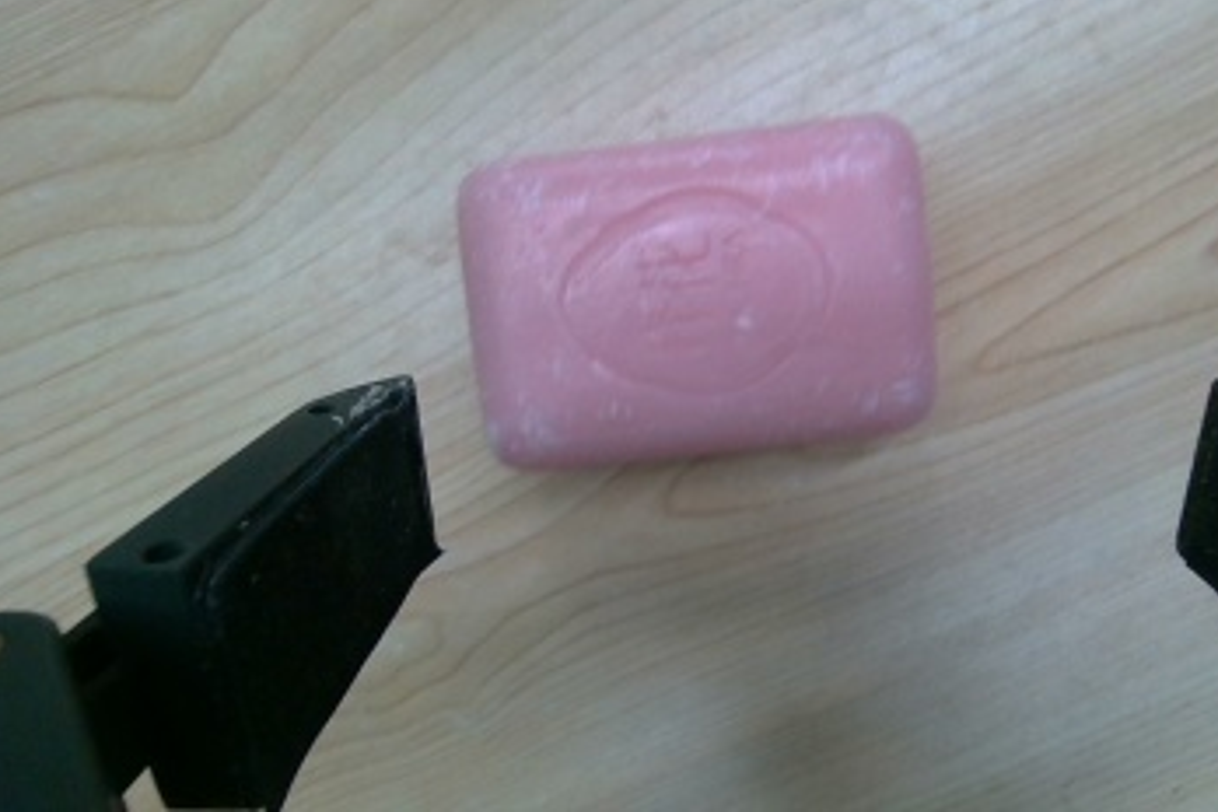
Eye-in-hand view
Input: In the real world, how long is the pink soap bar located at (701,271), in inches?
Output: 2.9 in
